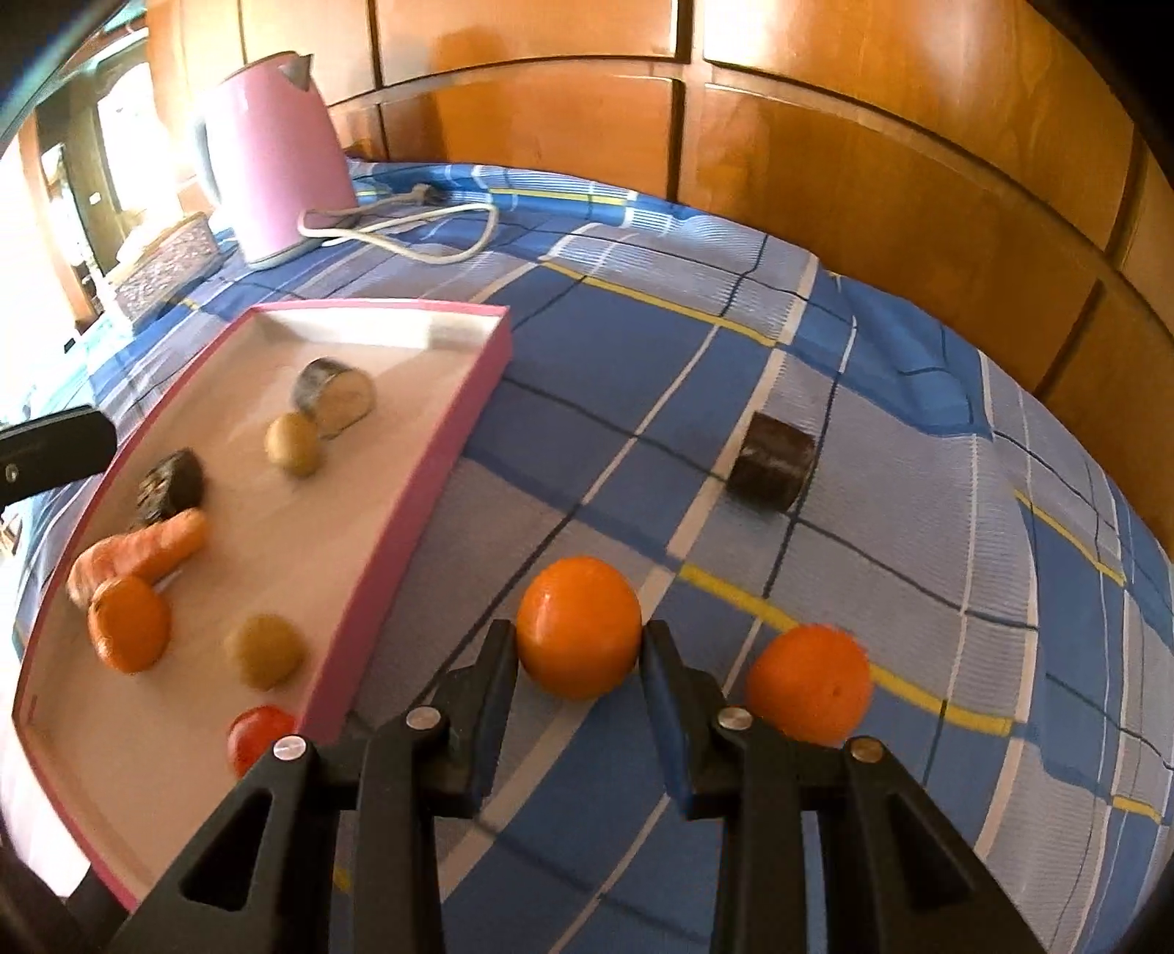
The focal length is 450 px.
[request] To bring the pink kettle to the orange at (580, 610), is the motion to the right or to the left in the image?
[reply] right
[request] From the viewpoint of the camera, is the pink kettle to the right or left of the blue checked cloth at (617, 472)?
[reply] left
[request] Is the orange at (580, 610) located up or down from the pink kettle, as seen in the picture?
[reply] down
